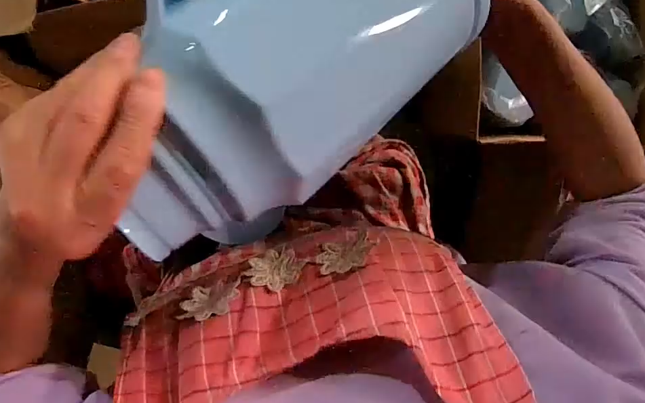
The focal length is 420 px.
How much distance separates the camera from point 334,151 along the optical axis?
0.200 meters

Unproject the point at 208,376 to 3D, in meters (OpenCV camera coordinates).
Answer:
(-0.059, 0.098, 0.213)

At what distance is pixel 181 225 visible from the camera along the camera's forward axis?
0.189 m

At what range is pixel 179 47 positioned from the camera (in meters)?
0.160

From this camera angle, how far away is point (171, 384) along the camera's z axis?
220 mm

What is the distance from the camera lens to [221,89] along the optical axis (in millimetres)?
161

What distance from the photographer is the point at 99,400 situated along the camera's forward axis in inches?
8.75

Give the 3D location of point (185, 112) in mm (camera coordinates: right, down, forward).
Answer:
(-55, -36, 161)

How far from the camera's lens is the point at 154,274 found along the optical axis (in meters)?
0.406

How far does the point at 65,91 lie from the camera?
14.3 cm

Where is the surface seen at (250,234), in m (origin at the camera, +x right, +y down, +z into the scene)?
(-0.063, 0.029, 0.366)

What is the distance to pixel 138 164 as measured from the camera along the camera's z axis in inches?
6.09

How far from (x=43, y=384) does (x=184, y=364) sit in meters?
0.117
